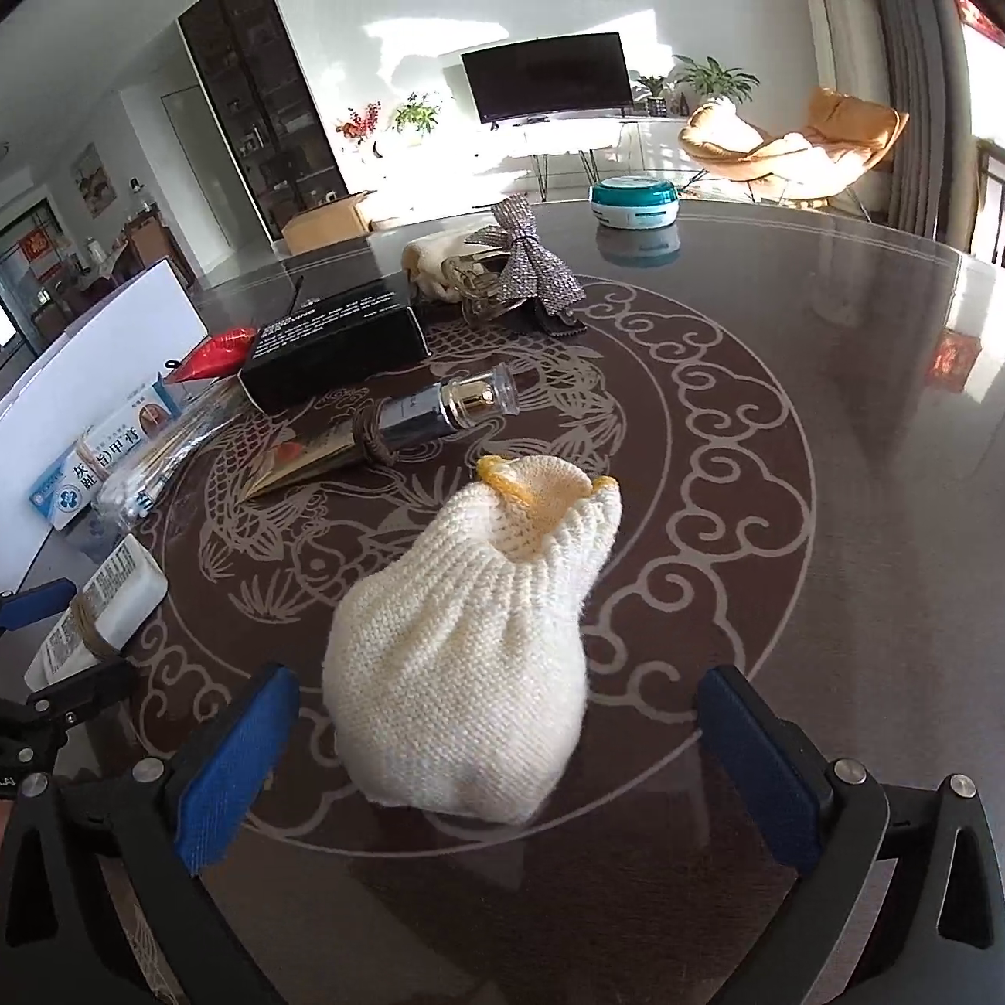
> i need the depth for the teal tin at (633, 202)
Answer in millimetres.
285 millimetres
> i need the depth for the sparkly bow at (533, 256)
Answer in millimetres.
200 millimetres
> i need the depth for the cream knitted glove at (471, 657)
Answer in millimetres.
89 millimetres
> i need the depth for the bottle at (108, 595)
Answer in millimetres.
165 millimetres
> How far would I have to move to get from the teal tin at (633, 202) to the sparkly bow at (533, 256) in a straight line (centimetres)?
16.8 centimetres
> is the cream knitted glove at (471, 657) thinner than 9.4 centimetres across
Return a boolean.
true
